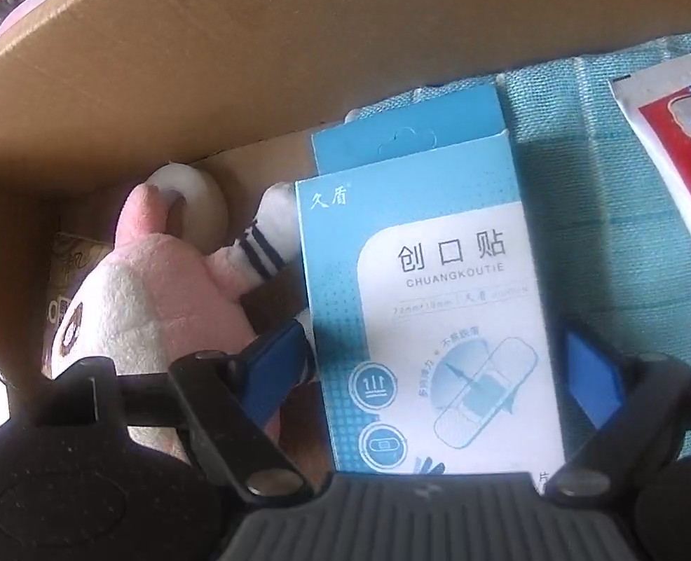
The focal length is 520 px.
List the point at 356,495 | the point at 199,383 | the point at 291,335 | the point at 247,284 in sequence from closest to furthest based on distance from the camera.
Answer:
the point at 356,495 → the point at 199,383 → the point at 291,335 → the point at 247,284

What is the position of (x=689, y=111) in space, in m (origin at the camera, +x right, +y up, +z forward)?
(0.103, 0.049, 0.127)

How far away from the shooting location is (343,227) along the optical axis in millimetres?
157

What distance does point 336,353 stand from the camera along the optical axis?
15.6 cm

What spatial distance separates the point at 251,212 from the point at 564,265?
4.77 inches

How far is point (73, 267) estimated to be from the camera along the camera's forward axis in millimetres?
237

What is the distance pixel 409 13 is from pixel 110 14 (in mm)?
84

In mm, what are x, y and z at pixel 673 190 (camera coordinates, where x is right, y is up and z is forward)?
(95, 24, 130)

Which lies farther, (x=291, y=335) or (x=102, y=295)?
(x=102, y=295)

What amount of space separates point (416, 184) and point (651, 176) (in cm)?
7.3

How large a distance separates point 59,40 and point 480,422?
0.163m

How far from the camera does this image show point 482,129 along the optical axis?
156 mm

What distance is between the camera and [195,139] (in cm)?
20.0

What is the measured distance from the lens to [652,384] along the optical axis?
0.074 m

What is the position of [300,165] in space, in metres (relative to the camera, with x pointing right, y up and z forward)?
(-0.018, 0.044, 0.198)

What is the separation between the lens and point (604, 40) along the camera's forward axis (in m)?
0.138

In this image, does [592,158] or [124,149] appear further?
[124,149]

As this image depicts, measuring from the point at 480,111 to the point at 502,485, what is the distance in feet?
0.427

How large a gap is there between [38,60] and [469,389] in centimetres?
16.3

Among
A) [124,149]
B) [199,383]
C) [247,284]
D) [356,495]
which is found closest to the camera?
[356,495]

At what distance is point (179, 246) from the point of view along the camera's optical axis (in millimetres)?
172

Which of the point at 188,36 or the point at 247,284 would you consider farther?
the point at 247,284

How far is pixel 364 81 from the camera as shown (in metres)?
0.166
